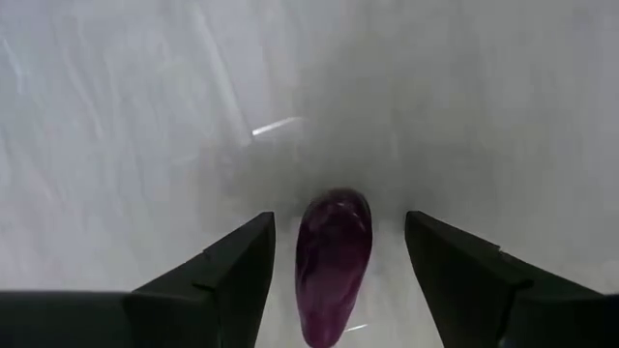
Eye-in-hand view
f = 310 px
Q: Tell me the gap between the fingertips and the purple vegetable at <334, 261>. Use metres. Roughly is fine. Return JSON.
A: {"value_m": 0.02}
